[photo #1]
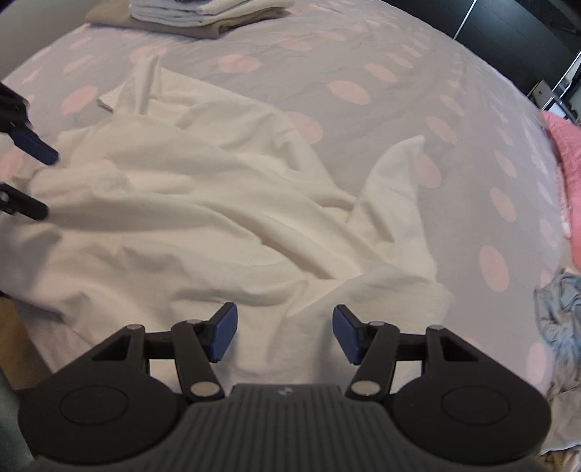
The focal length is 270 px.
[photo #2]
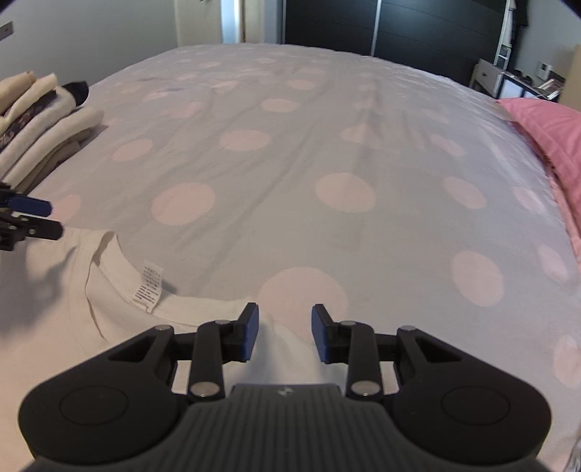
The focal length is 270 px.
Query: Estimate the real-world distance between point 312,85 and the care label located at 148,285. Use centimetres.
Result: 54.7 centimeters
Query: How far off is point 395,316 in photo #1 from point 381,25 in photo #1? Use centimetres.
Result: Somewhere around 91.5 centimeters.
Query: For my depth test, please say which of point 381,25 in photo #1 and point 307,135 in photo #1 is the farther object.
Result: I'd go with point 381,25 in photo #1.
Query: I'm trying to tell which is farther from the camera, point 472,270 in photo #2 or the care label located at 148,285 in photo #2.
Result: Point 472,270 in photo #2 sits farther back.
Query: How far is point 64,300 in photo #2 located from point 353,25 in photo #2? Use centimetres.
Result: The distance is about 203.6 centimeters.
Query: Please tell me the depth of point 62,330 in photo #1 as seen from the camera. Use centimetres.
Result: About 17.8 centimeters.
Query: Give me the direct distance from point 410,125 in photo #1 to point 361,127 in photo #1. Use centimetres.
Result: Somewhere around 10.3 centimeters.
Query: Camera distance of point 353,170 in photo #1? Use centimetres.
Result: It's 31.0 centimeters away.
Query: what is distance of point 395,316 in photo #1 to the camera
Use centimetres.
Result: Roughly 14.8 centimeters from the viewpoint.
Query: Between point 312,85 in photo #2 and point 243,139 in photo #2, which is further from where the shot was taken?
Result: Point 312,85 in photo #2.
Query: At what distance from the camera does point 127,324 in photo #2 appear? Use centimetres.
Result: The depth is 17.7 centimeters.
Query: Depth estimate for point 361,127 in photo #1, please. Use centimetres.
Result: Looks like 35.4 centimeters.
